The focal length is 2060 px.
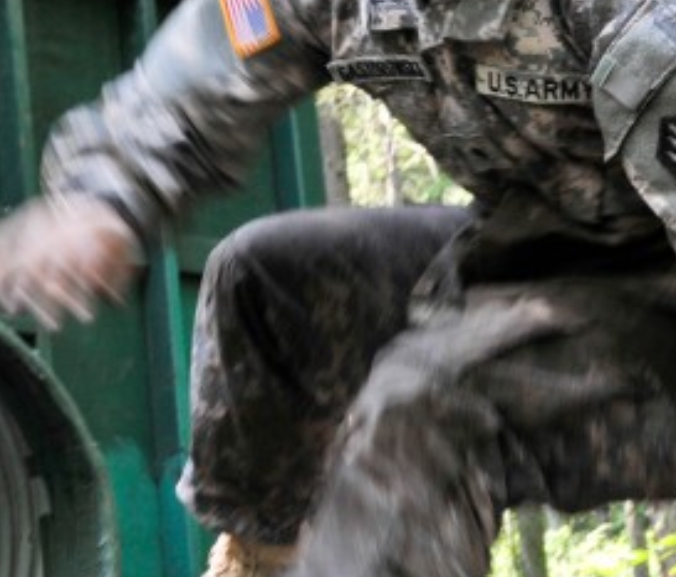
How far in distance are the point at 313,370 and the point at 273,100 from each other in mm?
439

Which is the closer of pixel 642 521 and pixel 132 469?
pixel 132 469

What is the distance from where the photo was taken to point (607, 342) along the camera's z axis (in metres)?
2.86

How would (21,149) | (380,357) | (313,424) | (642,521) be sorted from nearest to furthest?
(380,357) < (313,424) < (21,149) < (642,521)

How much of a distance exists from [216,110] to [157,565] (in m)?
2.14

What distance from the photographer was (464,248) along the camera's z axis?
3126mm

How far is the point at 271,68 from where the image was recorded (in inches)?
128

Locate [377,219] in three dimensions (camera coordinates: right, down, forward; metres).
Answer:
(0.06, -0.11, 3.31)

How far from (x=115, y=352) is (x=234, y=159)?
2073 mm

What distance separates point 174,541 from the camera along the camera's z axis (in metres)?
5.14

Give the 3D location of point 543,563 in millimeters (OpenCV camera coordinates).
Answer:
(1154, 1548, 11690)

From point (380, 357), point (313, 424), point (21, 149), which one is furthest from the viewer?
point (21, 149)

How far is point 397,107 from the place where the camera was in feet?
10.2

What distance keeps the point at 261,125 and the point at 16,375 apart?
1.58 meters

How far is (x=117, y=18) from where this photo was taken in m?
5.57

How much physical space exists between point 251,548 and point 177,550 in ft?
5.86

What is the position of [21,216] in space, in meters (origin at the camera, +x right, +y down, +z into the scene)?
(-0.48, -0.11, 3.09)

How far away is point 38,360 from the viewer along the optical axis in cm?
468

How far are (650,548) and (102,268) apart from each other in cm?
587

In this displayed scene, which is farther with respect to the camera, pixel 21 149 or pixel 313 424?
pixel 21 149

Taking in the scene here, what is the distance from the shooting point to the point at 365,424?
2.62m

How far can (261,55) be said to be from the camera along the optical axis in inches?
128
